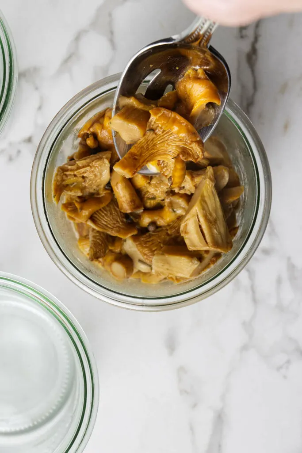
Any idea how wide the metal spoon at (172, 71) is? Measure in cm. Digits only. 4.4
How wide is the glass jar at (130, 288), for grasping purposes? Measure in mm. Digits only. 110
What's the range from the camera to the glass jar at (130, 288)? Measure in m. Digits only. 0.291
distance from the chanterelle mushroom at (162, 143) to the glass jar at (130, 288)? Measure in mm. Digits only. 76
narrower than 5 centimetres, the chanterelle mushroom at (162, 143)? Yes.
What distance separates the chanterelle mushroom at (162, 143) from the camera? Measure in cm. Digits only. 25.1
